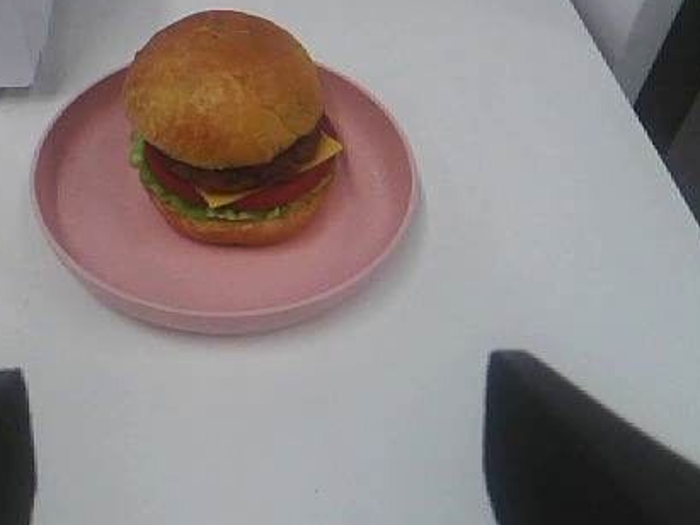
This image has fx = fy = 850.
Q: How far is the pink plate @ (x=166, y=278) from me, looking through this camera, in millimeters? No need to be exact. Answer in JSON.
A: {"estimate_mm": 436}
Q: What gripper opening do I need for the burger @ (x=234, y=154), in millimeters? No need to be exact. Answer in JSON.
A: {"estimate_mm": 106}
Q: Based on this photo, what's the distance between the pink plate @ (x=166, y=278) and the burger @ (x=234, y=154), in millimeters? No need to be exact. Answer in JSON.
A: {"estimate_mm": 76}
